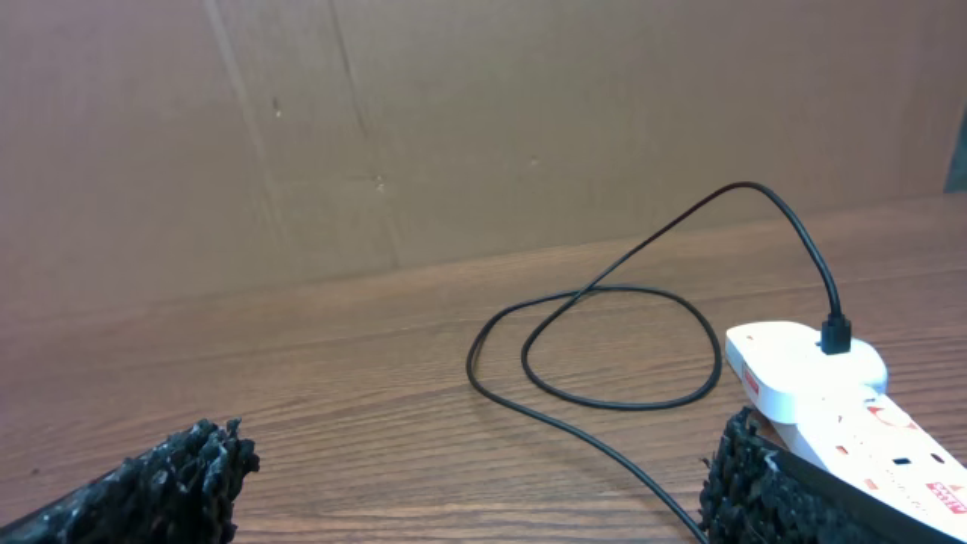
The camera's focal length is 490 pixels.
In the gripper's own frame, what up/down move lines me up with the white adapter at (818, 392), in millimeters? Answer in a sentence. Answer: In the tool frame, the vertical correction needed to align with the white adapter at (818, 392) is 104 millimeters down.
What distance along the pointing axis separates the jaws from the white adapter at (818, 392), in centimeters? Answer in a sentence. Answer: Along where the gripper points, the separation between its tips and the white adapter at (818, 392) is 14.9 centimeters.
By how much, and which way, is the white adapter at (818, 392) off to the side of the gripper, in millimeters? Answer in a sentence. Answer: The horizontal offset in the image from the tool tip to the white adapter at (818, 392) is 189 millimeters right.
